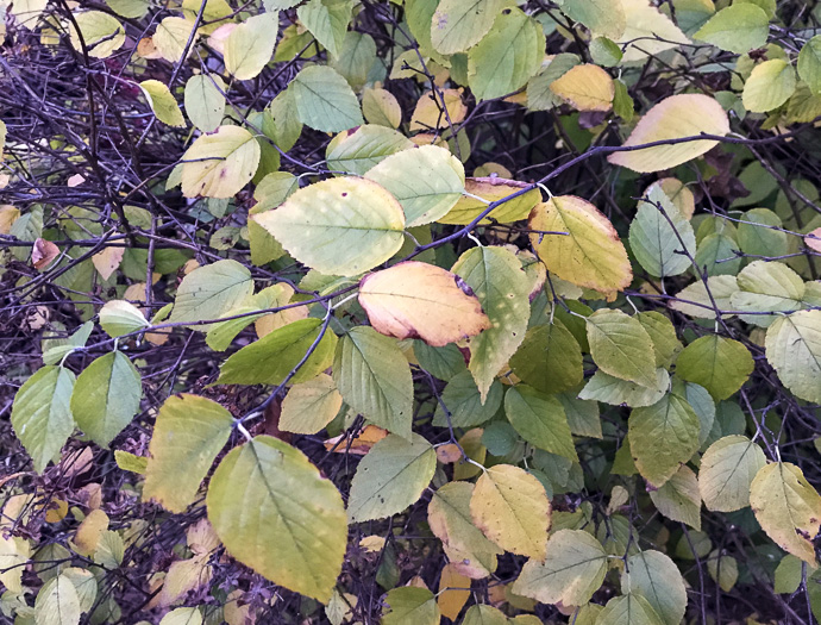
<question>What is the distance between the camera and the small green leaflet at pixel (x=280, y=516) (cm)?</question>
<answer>Approximately 29 cm.</answer>
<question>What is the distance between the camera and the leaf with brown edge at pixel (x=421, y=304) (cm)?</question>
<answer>Approximately 33 cm.</answer>
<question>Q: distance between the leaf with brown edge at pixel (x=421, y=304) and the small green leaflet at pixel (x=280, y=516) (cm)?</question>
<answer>Approximately 11 cm.</answer>
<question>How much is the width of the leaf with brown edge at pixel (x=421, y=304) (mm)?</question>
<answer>Approximately 35 mm.</answer>
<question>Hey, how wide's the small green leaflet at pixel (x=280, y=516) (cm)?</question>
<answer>Approximately 5 cm.</answer>
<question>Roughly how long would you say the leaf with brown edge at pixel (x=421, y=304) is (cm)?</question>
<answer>Approximately 6 cm.</answer>
